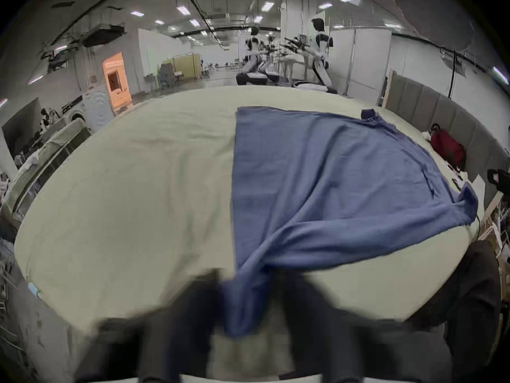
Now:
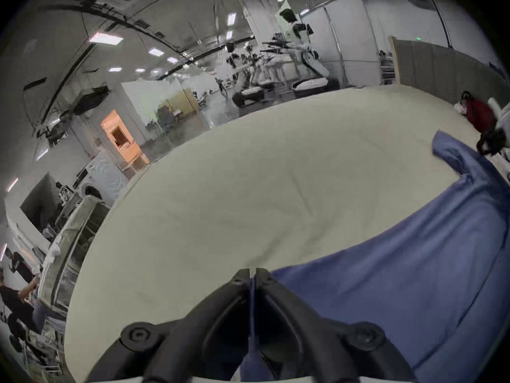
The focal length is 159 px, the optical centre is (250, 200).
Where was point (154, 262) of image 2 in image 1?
[163, 129]
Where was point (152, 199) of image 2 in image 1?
[161, 110]
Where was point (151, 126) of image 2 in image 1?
[149, 78]
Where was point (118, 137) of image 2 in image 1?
[111, 82]
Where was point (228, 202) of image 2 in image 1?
[229, 111]
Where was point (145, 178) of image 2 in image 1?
[149, 104]
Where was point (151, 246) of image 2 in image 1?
[161, 125]
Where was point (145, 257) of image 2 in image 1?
[154, 129]
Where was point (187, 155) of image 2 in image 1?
[195, 94]
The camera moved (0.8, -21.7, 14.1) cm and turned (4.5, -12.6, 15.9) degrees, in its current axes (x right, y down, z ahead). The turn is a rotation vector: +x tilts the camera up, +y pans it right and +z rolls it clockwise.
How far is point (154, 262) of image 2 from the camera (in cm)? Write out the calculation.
In image 1: (163, 129)
Lens distortion: too large to triangulate
Estimated depth ≈ 25.8 cm
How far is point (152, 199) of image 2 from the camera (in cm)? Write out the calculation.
In image 1: (161, 110)
Lens distortion: too large to triangulate
Estimated depth ≈ 46.1 cm
